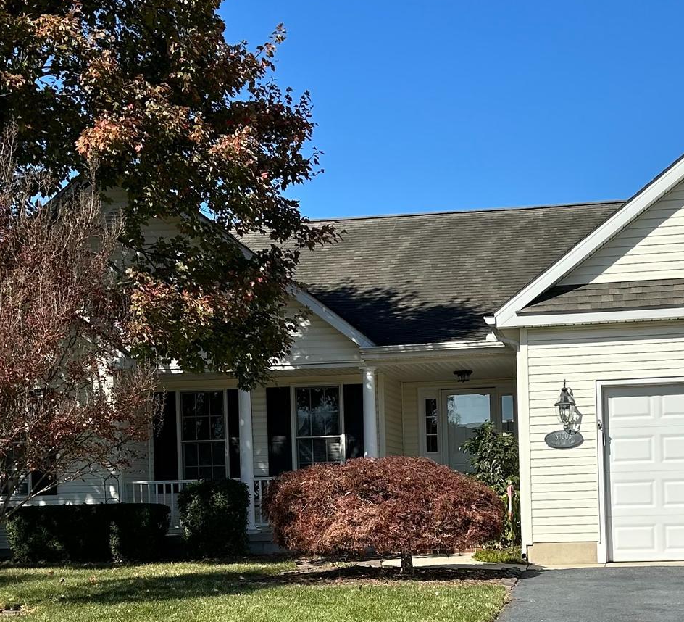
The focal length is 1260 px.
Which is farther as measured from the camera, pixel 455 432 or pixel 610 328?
pixel 455 432

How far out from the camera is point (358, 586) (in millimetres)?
14039

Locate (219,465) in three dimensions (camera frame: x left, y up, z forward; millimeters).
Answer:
(2002, -2538, 21121)

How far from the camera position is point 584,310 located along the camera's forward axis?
51.5ft

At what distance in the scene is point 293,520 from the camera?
14.5m

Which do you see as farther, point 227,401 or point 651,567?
point 227,401

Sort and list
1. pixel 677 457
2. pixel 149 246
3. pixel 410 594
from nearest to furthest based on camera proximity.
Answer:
pixel 410 594, pixel 677 457, pixel 149 246

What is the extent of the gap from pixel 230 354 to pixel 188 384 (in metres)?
4.29

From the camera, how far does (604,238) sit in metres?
16.0

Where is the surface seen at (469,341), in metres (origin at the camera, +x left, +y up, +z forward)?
(-1.87, -0.44, 18.56)

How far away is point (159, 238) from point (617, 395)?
774 cm

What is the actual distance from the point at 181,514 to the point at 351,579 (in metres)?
5.14

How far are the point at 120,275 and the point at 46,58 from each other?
2858 mm

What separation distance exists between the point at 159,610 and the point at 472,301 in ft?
30.2

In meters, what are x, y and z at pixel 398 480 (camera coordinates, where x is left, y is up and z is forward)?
(-0.64, -1.88, 14.20)

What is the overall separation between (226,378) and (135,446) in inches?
77.0

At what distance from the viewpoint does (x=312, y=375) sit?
67.3ft

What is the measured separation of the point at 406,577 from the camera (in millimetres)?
14827

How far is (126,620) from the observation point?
39.0 ft

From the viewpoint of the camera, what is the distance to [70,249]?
1357 cm

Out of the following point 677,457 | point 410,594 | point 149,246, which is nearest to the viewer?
point 410,594

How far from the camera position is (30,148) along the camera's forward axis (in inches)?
654

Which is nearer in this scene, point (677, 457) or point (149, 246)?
point (677, 457)
